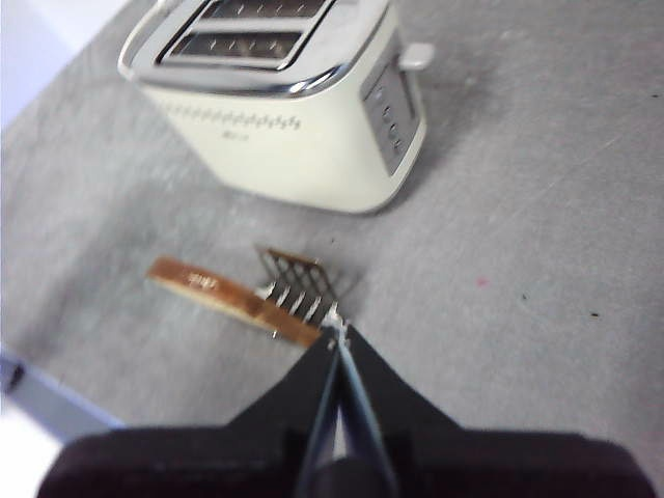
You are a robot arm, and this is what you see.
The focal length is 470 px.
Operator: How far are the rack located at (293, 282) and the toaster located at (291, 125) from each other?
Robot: The distance is about 16.5 cm.
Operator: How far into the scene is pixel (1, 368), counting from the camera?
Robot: 54.5 cm from the camera.
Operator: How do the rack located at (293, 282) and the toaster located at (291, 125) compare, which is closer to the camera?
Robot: The toaster is nearer.
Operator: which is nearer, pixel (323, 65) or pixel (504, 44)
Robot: Going with pixel (323, 65).
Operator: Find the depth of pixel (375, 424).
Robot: About 8.1 cm from the camera.
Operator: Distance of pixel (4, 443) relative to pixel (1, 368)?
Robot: That's roughly 9.7 cm.
